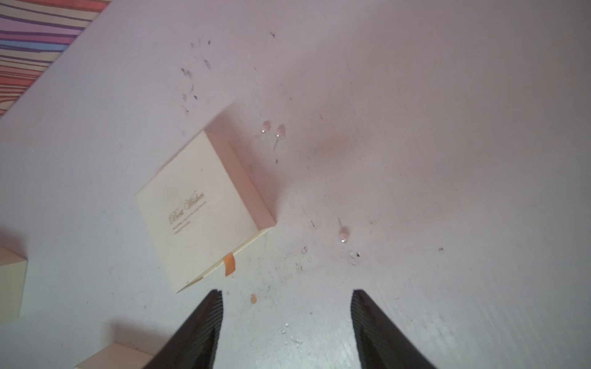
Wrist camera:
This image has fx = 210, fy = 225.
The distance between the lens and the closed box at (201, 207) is 169 millimeters.
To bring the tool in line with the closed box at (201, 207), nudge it left.
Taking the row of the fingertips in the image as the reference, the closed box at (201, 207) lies above it.
